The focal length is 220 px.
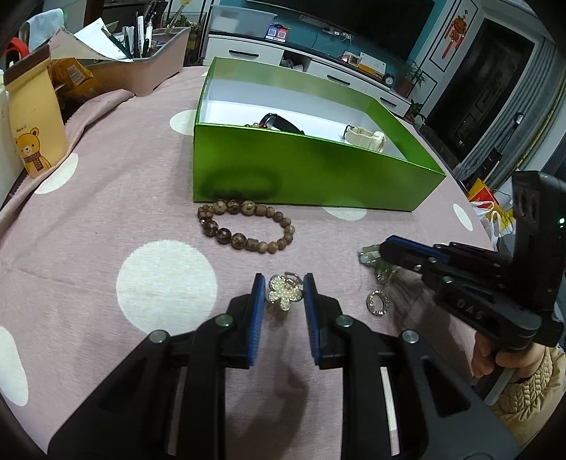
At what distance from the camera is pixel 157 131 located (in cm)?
20.5

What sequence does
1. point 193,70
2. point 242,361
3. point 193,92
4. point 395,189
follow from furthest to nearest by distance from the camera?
point 193,70
point 193,92
point 395,189
point 242,361

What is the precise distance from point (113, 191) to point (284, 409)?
213 mm

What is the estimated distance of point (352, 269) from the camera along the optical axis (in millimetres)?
180

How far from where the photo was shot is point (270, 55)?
1.293 meters

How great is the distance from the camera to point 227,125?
0.118 metres

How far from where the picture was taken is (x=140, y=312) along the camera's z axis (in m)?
0.110

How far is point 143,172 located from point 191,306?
0.431ft

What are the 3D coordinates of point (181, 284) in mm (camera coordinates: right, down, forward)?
(-67, 36, 131)

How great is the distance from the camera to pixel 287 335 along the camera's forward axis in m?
0.134

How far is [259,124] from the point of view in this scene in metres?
0.218

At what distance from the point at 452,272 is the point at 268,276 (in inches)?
5.13

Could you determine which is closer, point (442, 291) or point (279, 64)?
point (442, 291)

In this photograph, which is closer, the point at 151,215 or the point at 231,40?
the point at 151,215

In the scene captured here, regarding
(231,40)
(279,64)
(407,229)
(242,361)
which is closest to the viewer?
(242,361)

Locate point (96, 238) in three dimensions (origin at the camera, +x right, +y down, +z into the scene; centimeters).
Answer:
(-14.2, 0.7, 12.2)

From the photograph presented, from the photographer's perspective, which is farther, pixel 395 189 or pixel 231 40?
pixel 231 40

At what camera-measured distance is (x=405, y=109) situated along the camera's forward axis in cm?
180.5

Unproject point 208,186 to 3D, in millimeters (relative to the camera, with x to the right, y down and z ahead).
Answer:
(-57, -33, 158)

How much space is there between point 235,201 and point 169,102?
0.219m

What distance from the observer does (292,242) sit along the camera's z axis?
17.8 cm

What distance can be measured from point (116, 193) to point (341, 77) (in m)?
1.970

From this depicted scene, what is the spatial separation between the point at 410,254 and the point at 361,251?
0.168ft
